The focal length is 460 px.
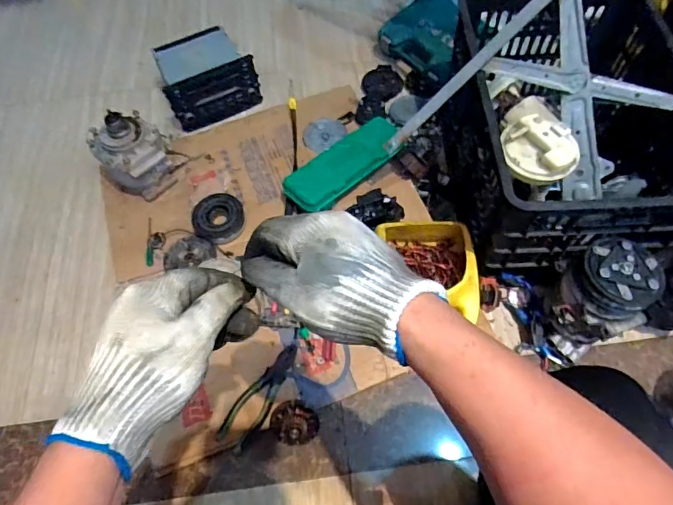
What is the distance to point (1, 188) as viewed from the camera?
1.090 metres

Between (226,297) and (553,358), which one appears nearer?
(226,297)

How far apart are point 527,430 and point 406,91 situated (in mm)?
1015

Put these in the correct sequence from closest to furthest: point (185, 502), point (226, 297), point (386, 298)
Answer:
point (386, 298) < point (226, 297) < point (185, 502)

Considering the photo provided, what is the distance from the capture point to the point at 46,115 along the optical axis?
3.920 feet

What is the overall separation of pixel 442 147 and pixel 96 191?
797mm

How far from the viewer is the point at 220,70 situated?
1.072 meters

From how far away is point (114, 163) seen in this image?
936 millimetres

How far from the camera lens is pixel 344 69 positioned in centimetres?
120.1

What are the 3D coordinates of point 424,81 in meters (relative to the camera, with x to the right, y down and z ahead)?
(0.213, -0.413, 1.115)

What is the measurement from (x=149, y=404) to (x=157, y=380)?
0.014m

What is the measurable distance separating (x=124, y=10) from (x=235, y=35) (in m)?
0.391

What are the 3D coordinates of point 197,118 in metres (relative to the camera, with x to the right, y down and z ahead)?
(-0.331, -0.321, 1.103)

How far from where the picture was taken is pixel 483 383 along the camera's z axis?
0.262 m

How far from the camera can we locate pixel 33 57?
132.9 centimetres

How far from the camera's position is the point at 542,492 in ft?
0.818

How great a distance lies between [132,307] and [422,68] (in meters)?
1.020

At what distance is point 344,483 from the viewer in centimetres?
74.4

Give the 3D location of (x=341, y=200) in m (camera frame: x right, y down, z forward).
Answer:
(0.010, -0.108, 0.967)

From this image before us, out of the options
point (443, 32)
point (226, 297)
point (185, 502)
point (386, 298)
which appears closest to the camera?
point (386, 298)

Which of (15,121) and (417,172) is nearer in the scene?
(417,172)

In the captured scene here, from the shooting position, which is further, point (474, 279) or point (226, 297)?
point (474, 279)

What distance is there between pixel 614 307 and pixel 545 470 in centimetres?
55.2
